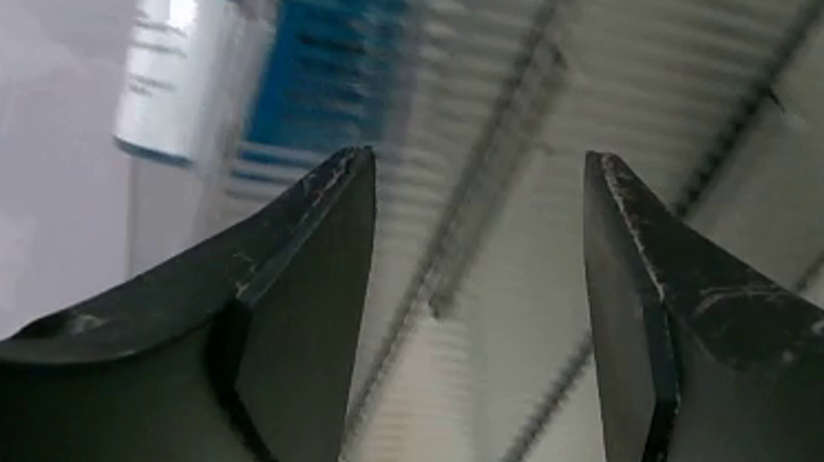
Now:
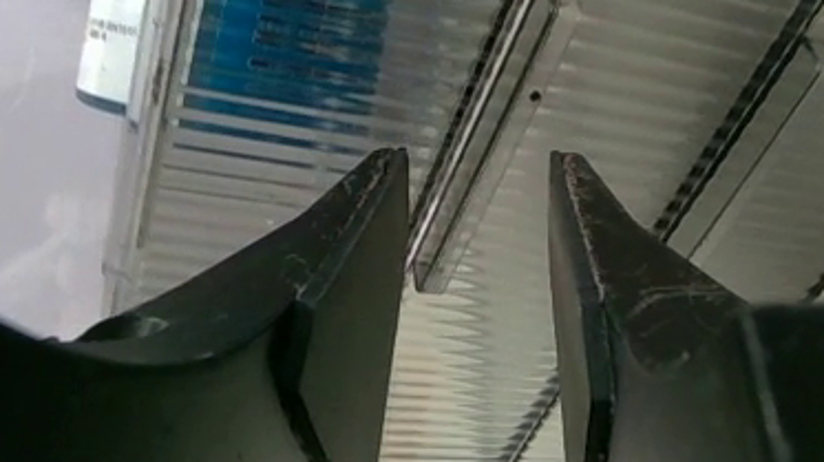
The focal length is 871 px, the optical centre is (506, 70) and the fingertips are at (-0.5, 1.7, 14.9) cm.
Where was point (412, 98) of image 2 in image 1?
[429, 148]
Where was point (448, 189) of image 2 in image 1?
[460, 227]
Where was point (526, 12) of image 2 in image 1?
[537, 76]
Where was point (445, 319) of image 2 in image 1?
[443, 343]
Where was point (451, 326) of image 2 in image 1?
[449, 349]
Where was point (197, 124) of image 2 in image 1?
[242, 173]
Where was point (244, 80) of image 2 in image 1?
[273, 132]
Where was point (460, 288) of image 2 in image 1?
[460, 314]
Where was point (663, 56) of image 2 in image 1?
[651, 110]
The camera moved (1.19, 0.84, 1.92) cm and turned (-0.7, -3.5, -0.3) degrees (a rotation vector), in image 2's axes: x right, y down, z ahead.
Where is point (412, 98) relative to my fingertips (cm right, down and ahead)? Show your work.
Match in image 1: (429, 148)
Lens distortion: small
With the camera's turn undone = (429, 148) rotated by (0.7, 3.5, 0.3) degrees = (482, 137)
Shift in x = 482 - 412 = 70 px
Pixels from centre = 482 - 506 = -24 px
Depth = (focal length × move right - pixels from centre × move ahead) / shift = (871 × 1.19 - (-24) × 1.92) / 70 = (1036.49 - (-46.08)) / 70 = 1082.57 / 70 = 15.5 cm
Right of the camera = (x - centre x) × depth / focal length = (412 - 506) × 15.5 / 871 = -1.7 cm
Down from the camera = (y - centre y) × depth / focal length = (98 - 70) × 15.5 / 871 = 0.5 cm
From the fingertips = (right, down, depth) - fingertips = (-1.7, 0.5, 15.5) - (-0.5, 1.7, 14.9) = (-1.2, -1.2, 0.6) cm
Between the fingers? maybe
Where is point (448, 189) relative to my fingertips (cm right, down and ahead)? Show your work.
Match in image 1: (460, 227)
Lens distortion: small
With the camera's turn undone = (460, 227) rotated by (0.7, 3.5, 0.3) degrees = (513, 216)
Shift in x = 513 - 448 = 65 px
Pixels from centre = 513 - 506 = 7 px
Depth = (focal length × move right - pixels from centre × move ahead) / shift = (871 × 1.19 - 7 × 1.92) / 65 = (1036.49 - 13.44) / 65 = 1023.05 / 65 = 15.7 cm
Right of the camera = (x - centre x) × depth / focal length = (448 - 506) × 15.7 / 871 = -1.0 cm
Down from the camera = (y - centre y) × depth / focal length = (189 - 70) × 15.7 / 871 = 2.1 cm
From the fingertips = (right, down, depth) - fingertips = (-1.0, 2.1, 15.7) - (-0.5, 1.7, 14.9) = (-0.5, 0.4, 0.8) cm
Between the fingers? yes
